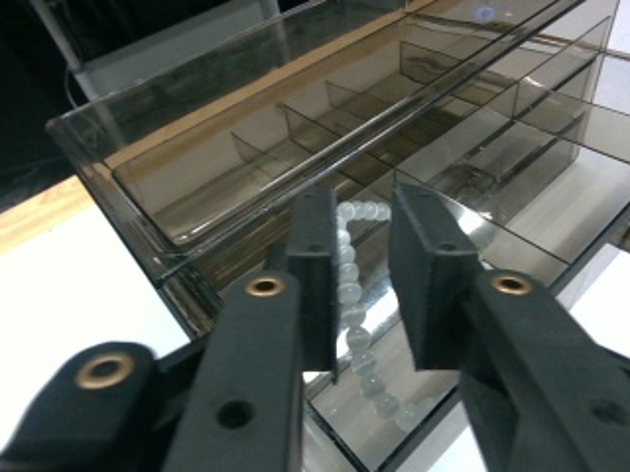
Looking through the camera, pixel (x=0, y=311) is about 26.5 centimeters away.
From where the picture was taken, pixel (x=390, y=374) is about 18.6 centimeters away.
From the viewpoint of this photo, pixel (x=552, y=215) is 23.2 centimeters away.
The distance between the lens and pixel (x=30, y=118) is 141.3 centimeters.
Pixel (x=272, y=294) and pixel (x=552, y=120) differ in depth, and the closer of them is pixel (x=272, y=294).
